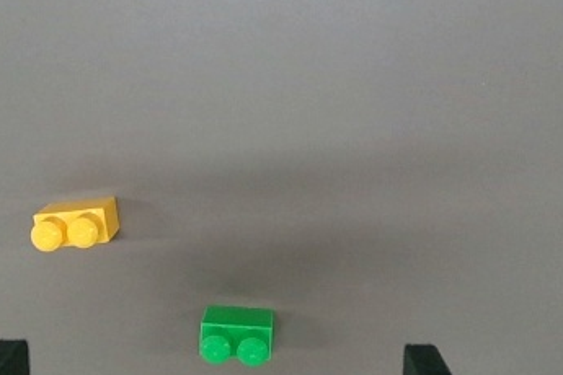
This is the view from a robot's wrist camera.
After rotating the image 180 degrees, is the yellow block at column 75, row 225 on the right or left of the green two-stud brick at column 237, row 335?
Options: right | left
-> right
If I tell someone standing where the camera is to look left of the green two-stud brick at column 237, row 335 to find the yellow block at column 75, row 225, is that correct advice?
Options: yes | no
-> yes
